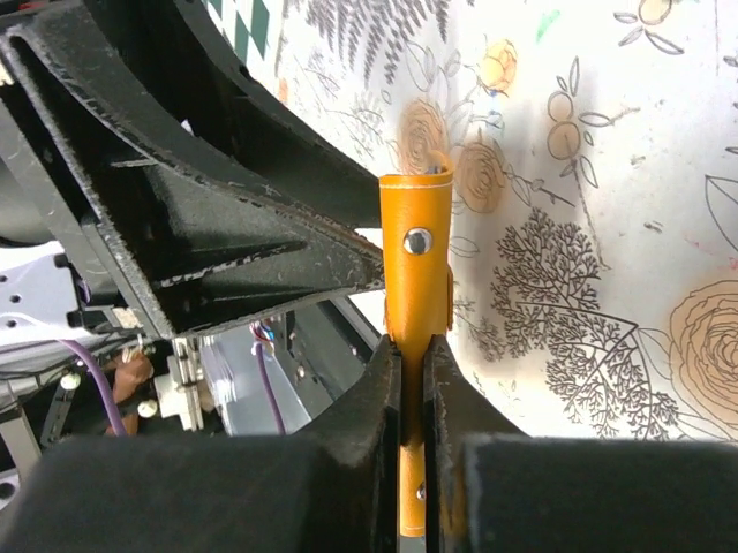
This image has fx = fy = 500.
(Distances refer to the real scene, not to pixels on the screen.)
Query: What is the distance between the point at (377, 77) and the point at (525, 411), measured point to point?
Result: approx. 165 millimetres
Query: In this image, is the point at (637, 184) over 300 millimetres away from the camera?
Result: no
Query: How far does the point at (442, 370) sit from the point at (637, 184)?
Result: approx. 75 millimetres
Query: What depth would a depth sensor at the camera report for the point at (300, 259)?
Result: approx. 172 millimetres
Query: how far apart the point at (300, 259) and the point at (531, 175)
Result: approx. 82 millimetres
